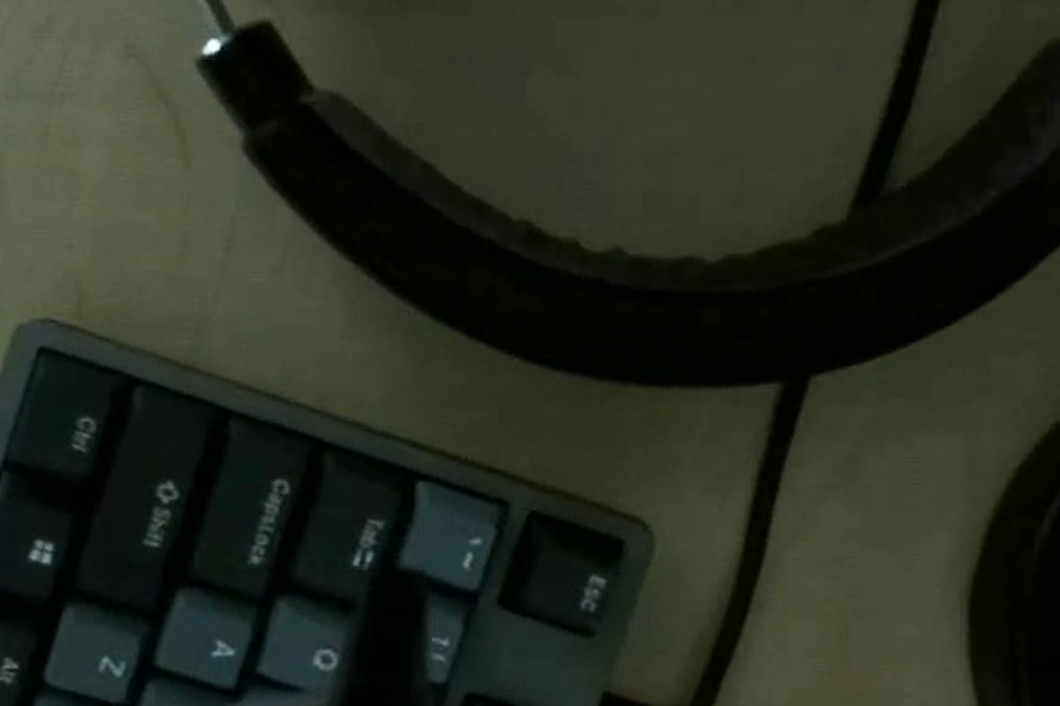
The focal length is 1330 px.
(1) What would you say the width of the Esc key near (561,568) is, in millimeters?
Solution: approximately 20 mm
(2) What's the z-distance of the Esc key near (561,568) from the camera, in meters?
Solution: approximately 0.261 m
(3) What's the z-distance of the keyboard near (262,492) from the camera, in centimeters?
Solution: approximately 25.2 cm
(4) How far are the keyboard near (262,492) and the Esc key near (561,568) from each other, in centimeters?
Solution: approximately 5.9 cm
